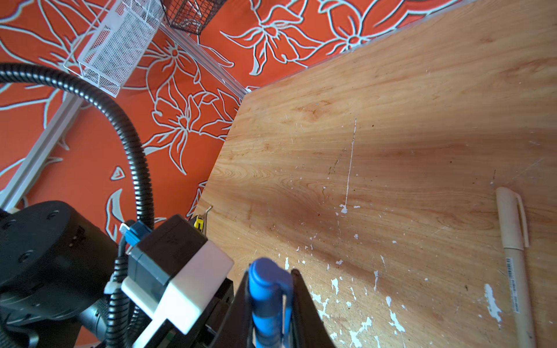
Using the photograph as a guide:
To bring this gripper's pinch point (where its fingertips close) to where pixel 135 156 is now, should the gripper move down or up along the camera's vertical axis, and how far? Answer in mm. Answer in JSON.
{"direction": "up", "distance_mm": 57}

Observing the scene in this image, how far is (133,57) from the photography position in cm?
49.6

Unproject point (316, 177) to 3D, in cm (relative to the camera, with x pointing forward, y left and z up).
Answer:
(39.2, -8.9, -1.6)

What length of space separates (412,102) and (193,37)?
0.725 meters

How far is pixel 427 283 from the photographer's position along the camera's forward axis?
220 mm

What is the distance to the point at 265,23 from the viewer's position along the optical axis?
541 millimetres

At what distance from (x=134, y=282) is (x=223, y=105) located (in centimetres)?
80.3

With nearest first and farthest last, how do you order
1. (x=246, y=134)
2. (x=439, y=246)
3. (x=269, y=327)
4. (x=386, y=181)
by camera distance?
(x=269, y=327), (x=439, y=246), (x=386, y=181), (x=246, y=134)

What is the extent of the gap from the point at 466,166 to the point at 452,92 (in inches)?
4.48

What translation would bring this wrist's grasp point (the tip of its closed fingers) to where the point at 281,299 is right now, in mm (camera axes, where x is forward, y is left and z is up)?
(-19, -5, 3)

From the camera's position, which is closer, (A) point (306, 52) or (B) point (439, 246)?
(B) point (439, 246)

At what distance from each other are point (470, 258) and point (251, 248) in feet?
1.162

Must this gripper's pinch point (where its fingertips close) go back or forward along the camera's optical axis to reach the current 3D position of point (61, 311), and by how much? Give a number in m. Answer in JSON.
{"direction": "forward", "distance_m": 0.039}

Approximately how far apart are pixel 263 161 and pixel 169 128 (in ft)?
1.303

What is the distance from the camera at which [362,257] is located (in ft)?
0.907

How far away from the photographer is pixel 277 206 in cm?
43.4

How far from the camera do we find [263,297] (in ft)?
0.238

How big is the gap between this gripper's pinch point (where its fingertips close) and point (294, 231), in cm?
29.1

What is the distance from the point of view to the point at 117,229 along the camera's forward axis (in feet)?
2.015

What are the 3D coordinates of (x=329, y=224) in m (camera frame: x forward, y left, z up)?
(0.332, -0.097, -0.089)

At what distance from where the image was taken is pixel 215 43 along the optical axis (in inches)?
26.94

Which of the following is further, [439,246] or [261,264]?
[439,246]

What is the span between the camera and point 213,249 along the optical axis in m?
0.109

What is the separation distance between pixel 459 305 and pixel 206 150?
77.5 cm

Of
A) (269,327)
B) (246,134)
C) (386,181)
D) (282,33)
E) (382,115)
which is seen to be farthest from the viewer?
(246,134)

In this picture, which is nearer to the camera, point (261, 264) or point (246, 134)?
point (261, 264)

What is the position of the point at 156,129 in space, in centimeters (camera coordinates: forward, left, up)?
(67.5, 39.9, 12.7)
